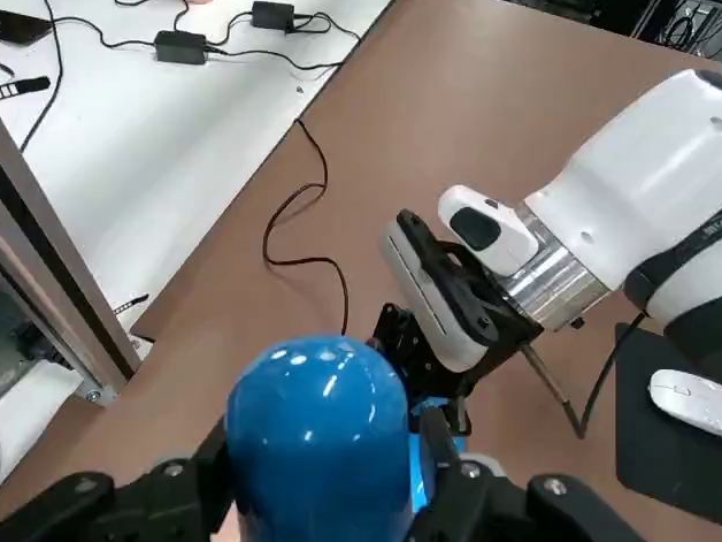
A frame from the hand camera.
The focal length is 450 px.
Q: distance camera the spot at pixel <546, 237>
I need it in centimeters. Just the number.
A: 28.2
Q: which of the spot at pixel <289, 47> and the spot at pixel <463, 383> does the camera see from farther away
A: spot at pixel <289, 47>
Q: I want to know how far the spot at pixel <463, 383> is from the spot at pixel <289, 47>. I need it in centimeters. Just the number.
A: 80.6
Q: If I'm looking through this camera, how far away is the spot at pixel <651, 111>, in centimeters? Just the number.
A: 25.8
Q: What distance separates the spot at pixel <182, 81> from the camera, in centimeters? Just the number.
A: 78.9
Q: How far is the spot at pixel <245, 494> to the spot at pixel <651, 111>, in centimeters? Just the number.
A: 28.8
